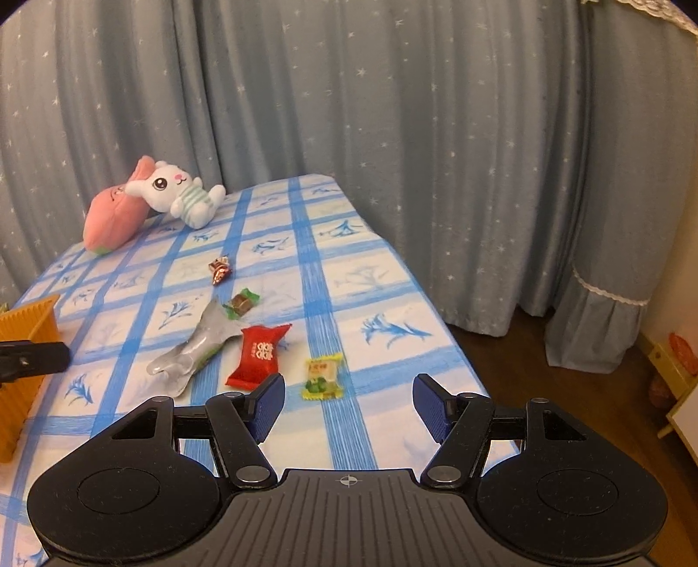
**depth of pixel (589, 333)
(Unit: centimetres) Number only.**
97.3

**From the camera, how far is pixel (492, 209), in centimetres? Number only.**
98.4

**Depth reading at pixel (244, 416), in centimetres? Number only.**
8.8

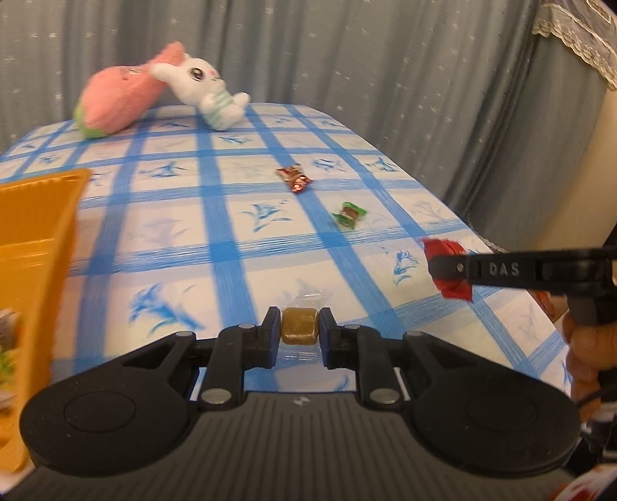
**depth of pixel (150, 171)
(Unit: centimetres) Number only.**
34.7

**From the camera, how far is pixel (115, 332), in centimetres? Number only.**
17.6

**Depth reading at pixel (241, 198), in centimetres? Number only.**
33.5

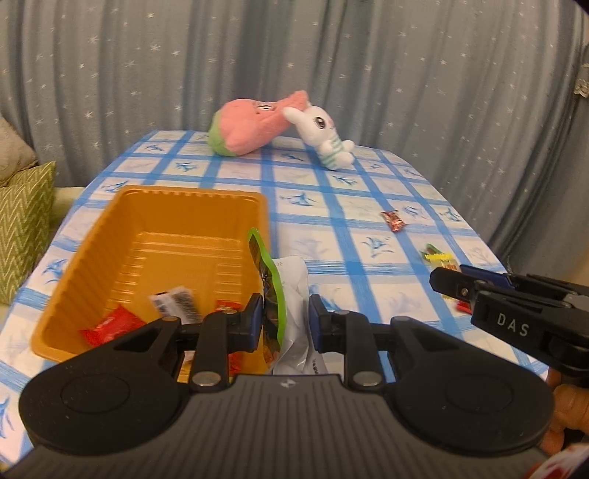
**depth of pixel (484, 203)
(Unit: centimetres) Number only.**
103.2

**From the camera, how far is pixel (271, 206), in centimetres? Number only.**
46.9

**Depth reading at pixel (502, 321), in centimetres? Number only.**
11.5

